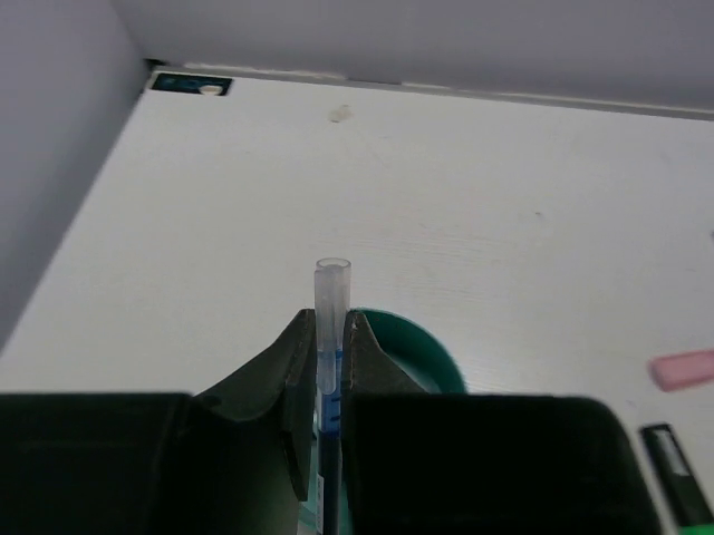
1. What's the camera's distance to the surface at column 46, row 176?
49.1 centimeters.
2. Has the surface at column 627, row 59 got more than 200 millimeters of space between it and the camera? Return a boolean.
True
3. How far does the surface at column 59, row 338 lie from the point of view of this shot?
42.3 centimeters.
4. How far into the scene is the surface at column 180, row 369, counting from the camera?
40.5 centimeters.
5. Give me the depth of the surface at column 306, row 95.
56.7 centimeters.
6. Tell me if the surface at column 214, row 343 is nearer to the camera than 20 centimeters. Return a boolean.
False
